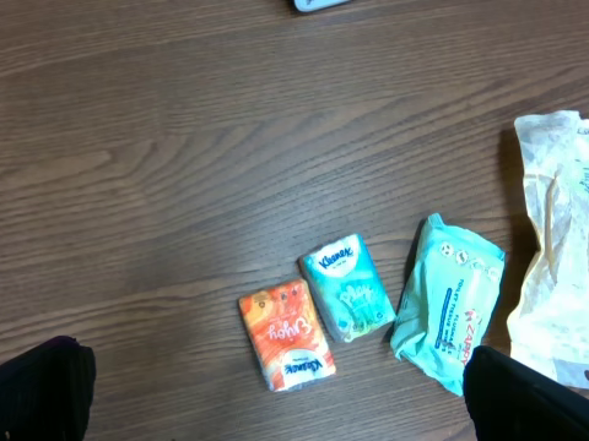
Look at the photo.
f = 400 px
Under 20 cm from the camera, pixel [431, 71]?
Answer: no
depth of pixel [168, 189]
Tell me briefly.
Answer: Roughly 33 cm.
is the camera less than 20 cm away from pixel [244, 342]
Answer: no
distance camera pixel [205, 82]
Tell me briefly.
Answer: Maybe 34 cm.
Measure how far pixel [279, 325] and pixel [168, 189] are from each other. Tell me briefly.
Answer: approx 14 cm
Can you measure pixel [431, 71] to pixel [205, 82]? Answer in a sentence.
Answer: The distance is about 21 cm.
Say the depth of pixel [237, 374]. Tell me briefly.
Answer: 31 cm.
